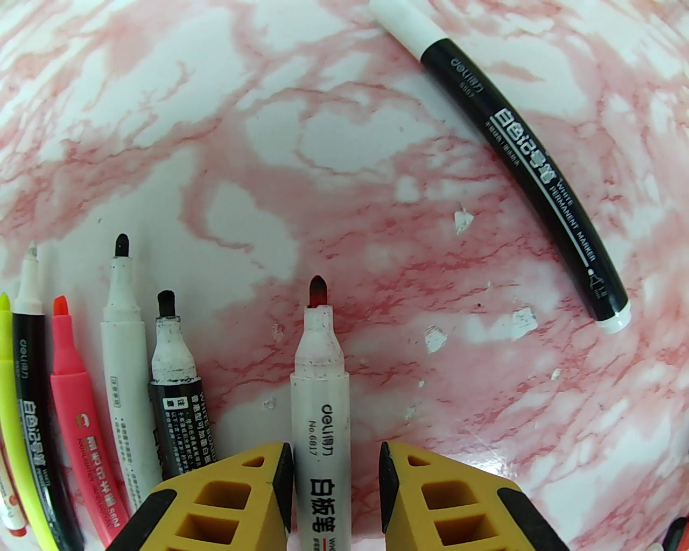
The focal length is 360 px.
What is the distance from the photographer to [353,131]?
4.22 inches

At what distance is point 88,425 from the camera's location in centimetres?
9.0

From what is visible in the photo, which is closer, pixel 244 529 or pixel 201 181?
pixel 244 529

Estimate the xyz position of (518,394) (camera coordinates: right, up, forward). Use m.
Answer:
(0.059, -0.037, 0.100)

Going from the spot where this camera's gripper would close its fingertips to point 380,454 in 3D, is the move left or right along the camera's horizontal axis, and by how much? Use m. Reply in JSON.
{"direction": "right", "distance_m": 0.018}

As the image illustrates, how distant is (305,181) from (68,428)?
0.373ft

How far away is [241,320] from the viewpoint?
102mm

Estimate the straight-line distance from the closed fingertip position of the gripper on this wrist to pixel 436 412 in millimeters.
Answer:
37

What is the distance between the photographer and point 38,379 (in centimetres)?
9.0

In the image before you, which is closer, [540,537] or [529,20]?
[540,537]

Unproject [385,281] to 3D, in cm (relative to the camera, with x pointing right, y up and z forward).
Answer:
(1.4, -0.1, 10.3)

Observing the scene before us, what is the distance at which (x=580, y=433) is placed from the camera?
0.10m

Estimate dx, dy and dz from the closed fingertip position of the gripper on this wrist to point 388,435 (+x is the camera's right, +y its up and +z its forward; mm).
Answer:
(21, -1, 8)

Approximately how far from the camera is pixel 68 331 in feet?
0.31

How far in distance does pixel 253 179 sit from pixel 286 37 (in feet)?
0.19

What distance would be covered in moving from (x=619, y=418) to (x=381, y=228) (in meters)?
0.12

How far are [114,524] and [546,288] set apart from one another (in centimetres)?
17.0

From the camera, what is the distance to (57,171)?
0.351ft

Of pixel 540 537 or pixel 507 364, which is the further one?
pixel 507 364

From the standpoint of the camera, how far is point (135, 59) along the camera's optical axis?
4.38 inches

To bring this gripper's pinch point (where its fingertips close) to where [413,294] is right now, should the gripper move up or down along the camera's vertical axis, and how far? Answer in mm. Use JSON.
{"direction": "up", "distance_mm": 41}

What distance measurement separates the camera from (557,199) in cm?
9.1

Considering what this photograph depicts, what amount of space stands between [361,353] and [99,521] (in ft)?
0.37

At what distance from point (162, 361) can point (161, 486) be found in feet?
0.12

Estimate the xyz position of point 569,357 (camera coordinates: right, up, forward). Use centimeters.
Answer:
(8.0, -2.7, 10.1)
